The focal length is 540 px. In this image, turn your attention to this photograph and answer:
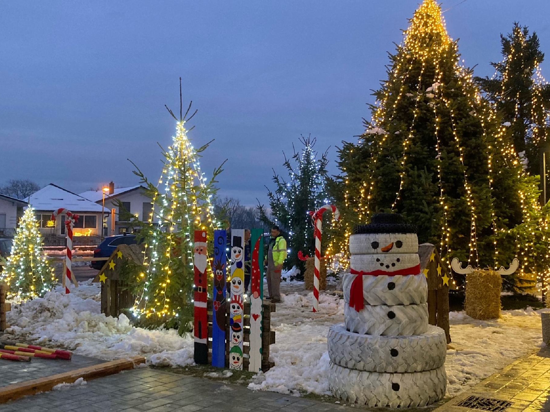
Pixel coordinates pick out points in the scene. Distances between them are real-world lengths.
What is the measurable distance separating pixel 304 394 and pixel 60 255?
29.9 metres

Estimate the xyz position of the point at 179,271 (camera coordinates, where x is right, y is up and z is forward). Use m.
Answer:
(-1.57, -1.09, 8.88)

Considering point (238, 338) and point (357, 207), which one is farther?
point (357, 207)

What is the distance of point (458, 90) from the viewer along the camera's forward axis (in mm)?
12694

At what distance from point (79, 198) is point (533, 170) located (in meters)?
41.8

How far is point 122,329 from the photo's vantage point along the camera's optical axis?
9030 mm

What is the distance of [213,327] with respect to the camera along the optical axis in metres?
6.94

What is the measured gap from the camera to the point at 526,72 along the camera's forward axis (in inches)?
942

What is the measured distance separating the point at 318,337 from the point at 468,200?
519cm

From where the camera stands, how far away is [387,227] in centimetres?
560

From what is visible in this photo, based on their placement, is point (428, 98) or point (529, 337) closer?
point (529, 337)

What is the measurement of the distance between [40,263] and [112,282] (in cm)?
398

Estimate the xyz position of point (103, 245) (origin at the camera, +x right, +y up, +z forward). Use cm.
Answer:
(-753, -173, 2382)

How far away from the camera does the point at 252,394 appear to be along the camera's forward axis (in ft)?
18.8

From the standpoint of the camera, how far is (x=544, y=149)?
17.1 m

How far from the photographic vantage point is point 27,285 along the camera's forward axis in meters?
12.8

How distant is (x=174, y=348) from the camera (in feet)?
25.7

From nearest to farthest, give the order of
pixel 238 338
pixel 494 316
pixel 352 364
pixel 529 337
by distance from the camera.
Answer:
pixel 352 364 < pixel 238 338 < pixel 529 337 < pixel 494 316

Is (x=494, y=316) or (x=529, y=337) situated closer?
(x=529, y=337)

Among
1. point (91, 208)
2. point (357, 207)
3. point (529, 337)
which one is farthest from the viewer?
point (91, 208)

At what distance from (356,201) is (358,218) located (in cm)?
96

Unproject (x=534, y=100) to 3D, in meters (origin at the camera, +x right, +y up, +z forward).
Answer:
(11.58, 4.73, 23.45)

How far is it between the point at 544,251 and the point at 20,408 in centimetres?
1161
